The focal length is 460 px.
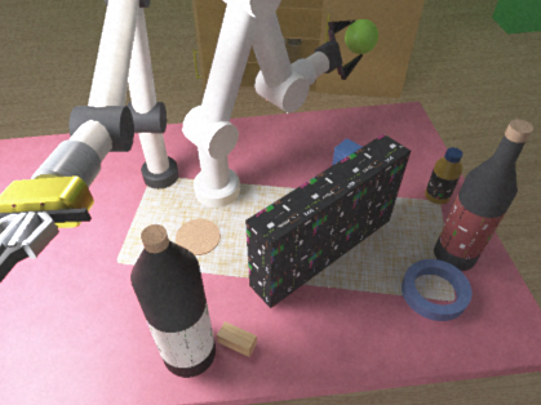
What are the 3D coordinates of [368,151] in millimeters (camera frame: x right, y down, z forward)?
(165, -86, 795)

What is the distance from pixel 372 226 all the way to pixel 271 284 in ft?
0.836

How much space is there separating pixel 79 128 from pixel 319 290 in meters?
0.487

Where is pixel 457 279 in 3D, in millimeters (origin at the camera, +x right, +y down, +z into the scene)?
(323, 133, 818)

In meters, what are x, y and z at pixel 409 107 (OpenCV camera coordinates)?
(0.348, -0.237, 1.186)

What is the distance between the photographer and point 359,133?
3.673 ft

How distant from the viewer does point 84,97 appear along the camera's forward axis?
7.939 ft

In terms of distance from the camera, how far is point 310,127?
1.136 metres

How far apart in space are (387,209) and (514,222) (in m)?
1.202

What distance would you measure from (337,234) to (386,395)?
82.6 cm

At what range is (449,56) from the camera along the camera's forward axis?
8.728 feet

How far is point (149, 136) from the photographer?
901 mm

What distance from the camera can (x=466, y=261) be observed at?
834mm

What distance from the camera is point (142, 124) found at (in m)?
0.872

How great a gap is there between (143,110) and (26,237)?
477 mm

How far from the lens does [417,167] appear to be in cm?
104.2

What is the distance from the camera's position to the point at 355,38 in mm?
1001
